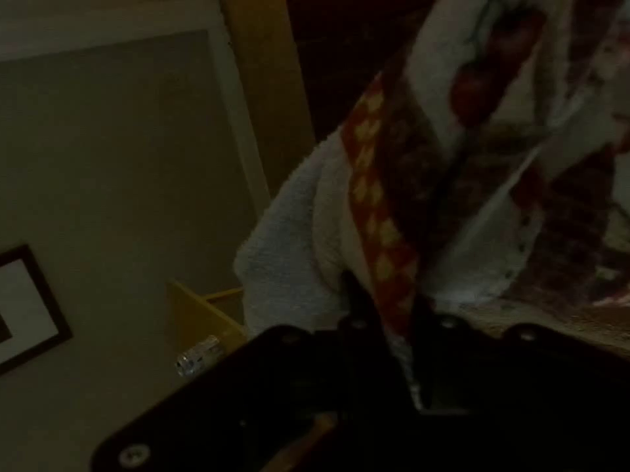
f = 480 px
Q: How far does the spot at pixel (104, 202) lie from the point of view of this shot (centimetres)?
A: 152.1 centimetres
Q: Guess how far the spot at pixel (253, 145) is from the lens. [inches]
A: 74.8 inches
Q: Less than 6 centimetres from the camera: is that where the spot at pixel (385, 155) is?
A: No
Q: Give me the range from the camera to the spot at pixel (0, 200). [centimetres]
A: 132.3 centimetres
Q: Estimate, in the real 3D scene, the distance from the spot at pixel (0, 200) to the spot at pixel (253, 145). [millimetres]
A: 904 millimetres
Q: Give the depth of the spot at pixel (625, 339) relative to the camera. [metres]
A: 0.332 metres
